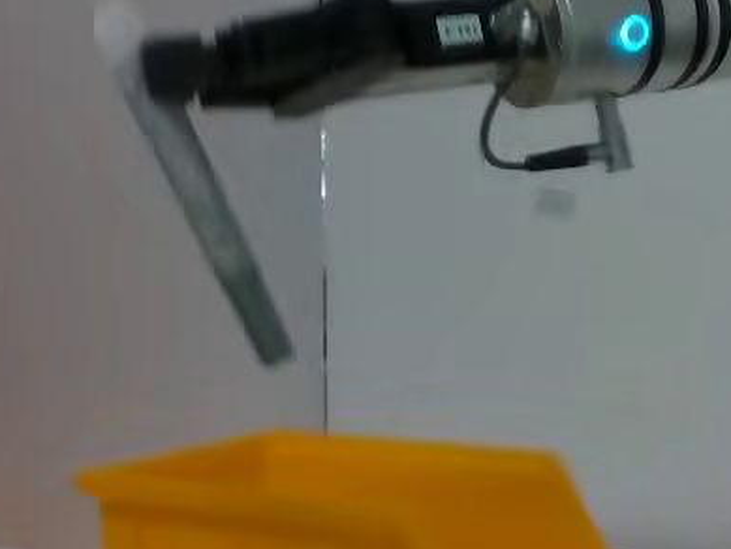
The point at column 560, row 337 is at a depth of 88.5 centimetres.
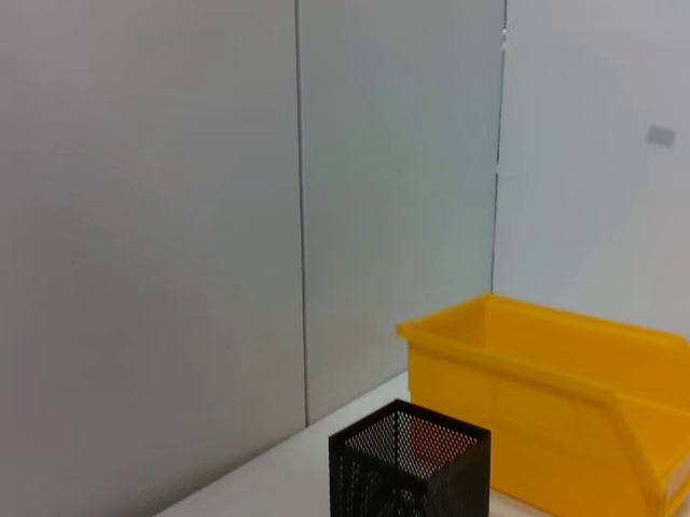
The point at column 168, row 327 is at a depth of 50.8 centimetres.
